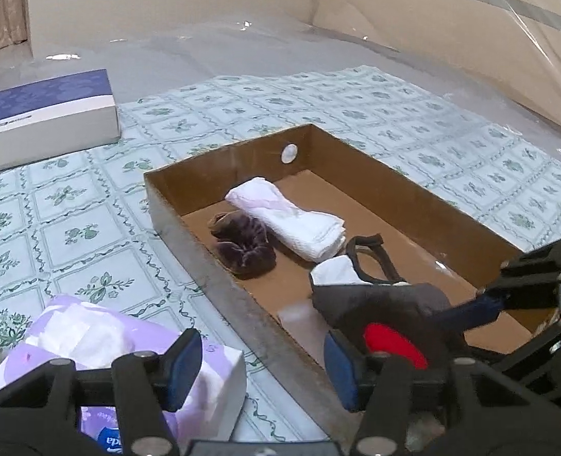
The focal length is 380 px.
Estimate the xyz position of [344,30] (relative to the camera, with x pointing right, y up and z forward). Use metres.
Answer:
(0.284, 0.856, 1.498)

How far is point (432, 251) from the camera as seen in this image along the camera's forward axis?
14.37 inches

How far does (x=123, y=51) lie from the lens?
976mm

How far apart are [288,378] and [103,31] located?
133.5 cm

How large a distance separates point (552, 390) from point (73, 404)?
0.16 meters

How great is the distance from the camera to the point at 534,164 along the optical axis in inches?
25.57

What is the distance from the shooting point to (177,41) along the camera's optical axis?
41.85 inches

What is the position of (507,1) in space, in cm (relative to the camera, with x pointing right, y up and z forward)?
(73.6, 73.4, 91.6)

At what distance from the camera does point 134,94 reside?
0.68 metres

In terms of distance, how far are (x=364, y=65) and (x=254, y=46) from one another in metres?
0.33

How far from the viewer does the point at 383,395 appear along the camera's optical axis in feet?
0.26

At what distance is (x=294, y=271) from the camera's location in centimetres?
34.1

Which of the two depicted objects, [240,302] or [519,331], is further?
[519,331]

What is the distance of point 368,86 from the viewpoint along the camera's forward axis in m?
0.86

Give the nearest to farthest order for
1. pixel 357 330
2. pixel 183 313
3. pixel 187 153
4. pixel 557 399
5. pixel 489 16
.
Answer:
pixel 557 399
pixel 357 330
pixel 183 313
pixel 187 153
pixel 489 16

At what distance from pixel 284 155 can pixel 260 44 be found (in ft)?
2.66

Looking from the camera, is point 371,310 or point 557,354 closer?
point 557,354

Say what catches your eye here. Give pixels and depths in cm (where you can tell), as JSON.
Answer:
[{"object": "bed", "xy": [18, 248], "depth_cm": 33.2}, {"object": "tissue pack", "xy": [111, 356]}, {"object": "dark purple scrunchie", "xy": [244, 248], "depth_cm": 33.6}]
